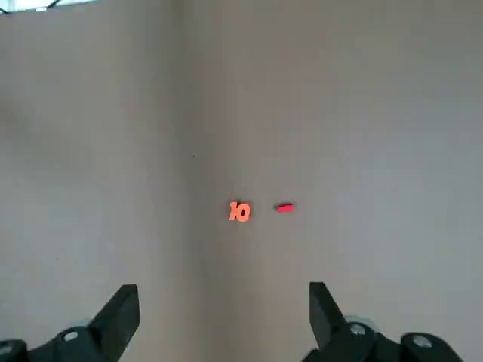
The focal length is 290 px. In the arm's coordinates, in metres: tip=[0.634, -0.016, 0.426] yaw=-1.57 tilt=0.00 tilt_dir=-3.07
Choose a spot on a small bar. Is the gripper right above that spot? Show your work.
Small bar: at (286, 209)
Going straight down, the gripper lands at: (239, 184)
Offset right in the picture ≈ 0.093 m
Offset up in the picture ≈ -0.049 m
Picture right, in the arm's axes = (cos(yaw), sin(yaw)) = (cos(-1.57), sin(-1.57)) = (0.001, -1.000)
Picture up, in the arm's axes = (-sin(yaw), cos(yaw)) = (1.000, 0.001)
Move = offset right · picture right + offset up · picture up = 0.093 · (0.001, -1.000) + (-0.049) · (1.000, 0.001) = (-0.049, -0.093) m
Target = tip + move = (0.634, -0.016) + (-0.049, -0.093) = (0.585, -0.109) m
Distance to move = √((-0.049)² + (-0.093)²) = 0.105 m
Lined up (within 0.02 m)? 0.105 ≥ 0.02, so no
